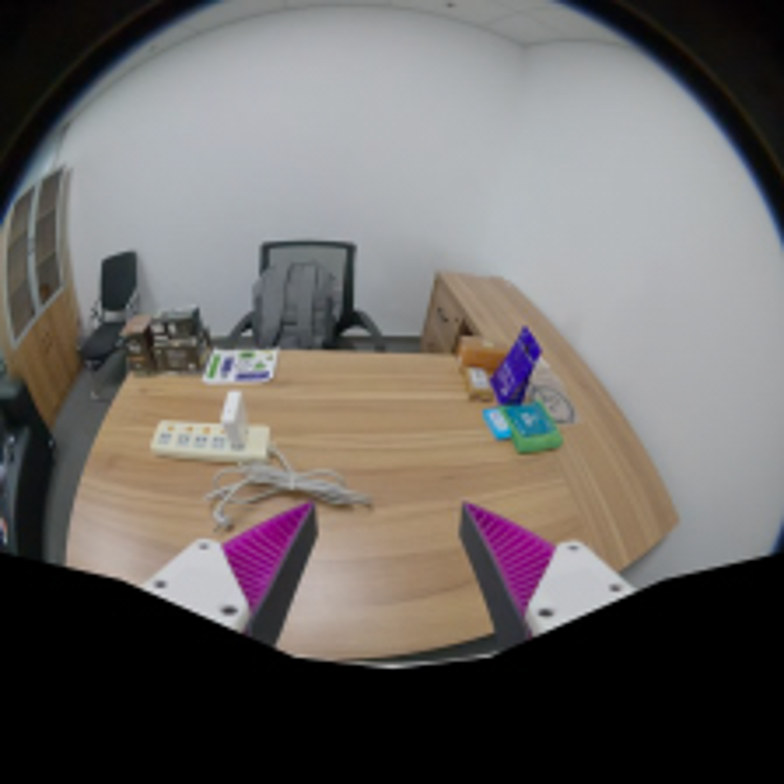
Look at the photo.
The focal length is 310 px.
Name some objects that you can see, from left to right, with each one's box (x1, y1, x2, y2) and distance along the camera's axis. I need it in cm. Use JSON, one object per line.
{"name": "dark brown box", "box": [119, 315, 154, 374], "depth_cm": 55.8}
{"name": "white power strip", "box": [150, 420, 270, 462], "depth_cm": 48.4}
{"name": "dark brown box", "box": [154, 343, 210, 371], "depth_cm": 62.9}
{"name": "dark brown box", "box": [154, 304, 203, 340], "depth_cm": 57.1}
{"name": "white power adapter", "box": [220, 392, 248, 448], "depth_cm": 47.9}
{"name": "black office chair", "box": [228, 242, 385, 354], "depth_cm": 119.2}
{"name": "gray backpack", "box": [252, 262, 336, 350], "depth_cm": 109.1}
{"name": "brown cardboard box", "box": [458, 336, 511, 374], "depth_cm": 81.8}
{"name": "brown cardboard box", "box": [462, 368, 494, 402], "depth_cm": 77.6}
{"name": "blue packet", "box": [483, 410, 511, 441], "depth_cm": 68.6}
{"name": "purple box", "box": [490, 326, 542, 406], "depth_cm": 74.9}
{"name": "green packet", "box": [500, 402, 564, 455], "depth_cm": 68.0}

